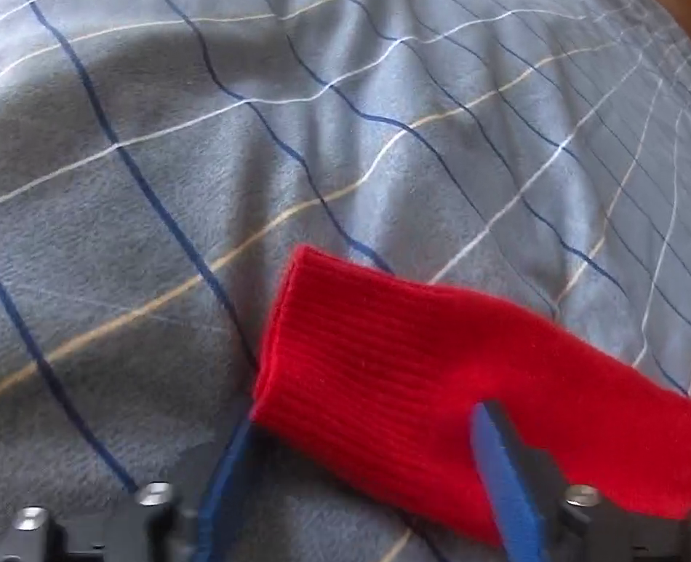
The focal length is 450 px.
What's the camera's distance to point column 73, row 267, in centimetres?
9.9cm
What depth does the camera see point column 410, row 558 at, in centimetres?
10.4cm
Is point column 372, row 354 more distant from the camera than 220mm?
no
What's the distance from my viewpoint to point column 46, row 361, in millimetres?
86mm
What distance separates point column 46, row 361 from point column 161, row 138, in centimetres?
7.7cm
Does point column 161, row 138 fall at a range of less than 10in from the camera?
yes
